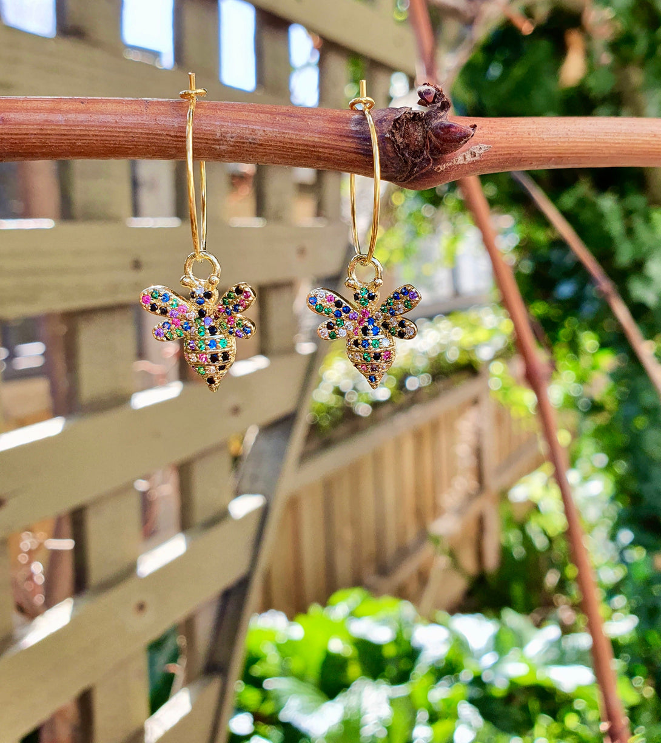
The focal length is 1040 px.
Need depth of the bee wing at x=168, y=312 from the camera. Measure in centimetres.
13.0 cm.
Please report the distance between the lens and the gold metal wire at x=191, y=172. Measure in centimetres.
11.6 cm.
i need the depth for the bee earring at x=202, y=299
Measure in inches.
5.1 in.
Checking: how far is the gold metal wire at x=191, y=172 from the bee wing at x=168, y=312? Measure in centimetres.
2.1 cm.
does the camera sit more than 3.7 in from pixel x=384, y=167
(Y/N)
Y.
